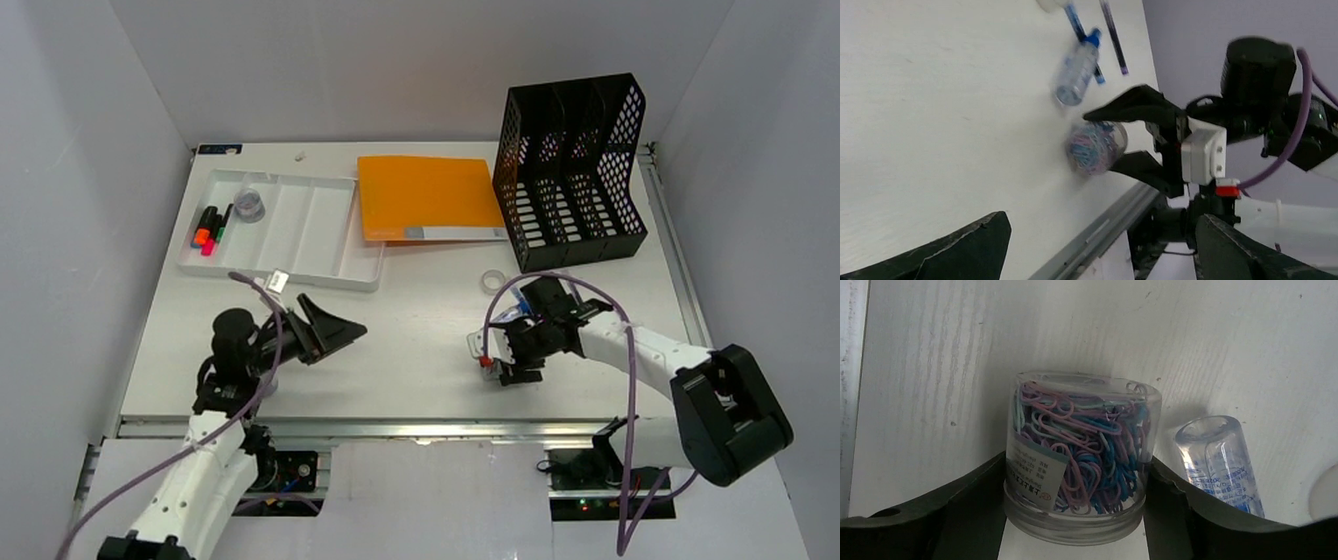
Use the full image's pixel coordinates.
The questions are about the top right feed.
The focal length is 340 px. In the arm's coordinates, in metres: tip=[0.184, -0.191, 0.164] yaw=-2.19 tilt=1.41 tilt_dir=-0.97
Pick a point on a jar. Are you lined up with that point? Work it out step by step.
Jar: pixel (1096, 146)
Going straight down, the gripper lands at: (886, 239)
Gap right in the image ~ 0.184 m
Gap up in the image ~ 0.125 m
Image right, in the arm's axes = (cos(yaw), sin(yaw)) = (cos(-2.19), sin(-2.19)) = (-0.580, -0.814)
Image up, in the arm's axes = (-sin(yaw), cos(yaw)) = (0.814, -0.580)
Move = gap right * image right + gap up * image up = 0.184 * (-0.580, -0.814) + 0.125 * (0.814, -0.580) = (-0.005, -0.222) m
Target = tip + move = (0.184, -0.191) + (-0.005, -0.222) = (0.179, -0.413) m
Length of the move = sqrt((-0.005)**2 + (-0.222)**2) = 0.222 m
Lined up (within 0.02 m)? 0.222 >= 0.02, so no
